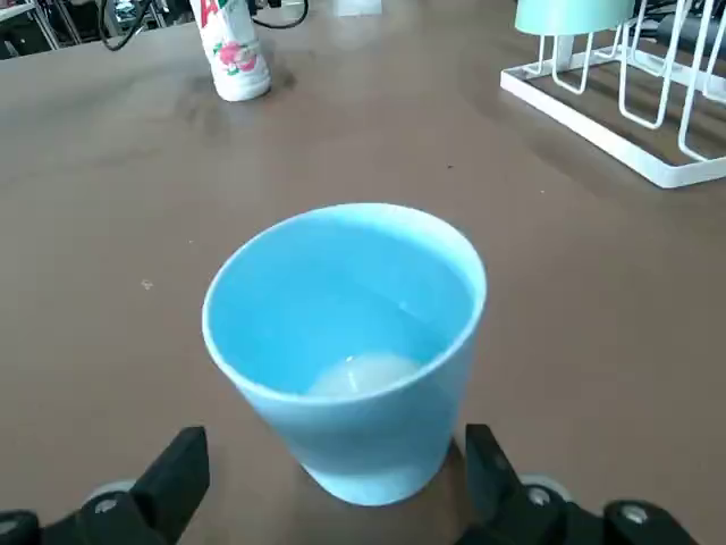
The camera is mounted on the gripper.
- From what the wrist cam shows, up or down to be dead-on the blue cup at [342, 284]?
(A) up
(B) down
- (A) up
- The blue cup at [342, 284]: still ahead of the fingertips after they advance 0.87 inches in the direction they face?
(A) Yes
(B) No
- (B) No
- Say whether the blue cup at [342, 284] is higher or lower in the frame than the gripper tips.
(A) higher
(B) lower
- (A) higher
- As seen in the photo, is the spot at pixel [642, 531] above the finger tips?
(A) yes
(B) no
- (B) no
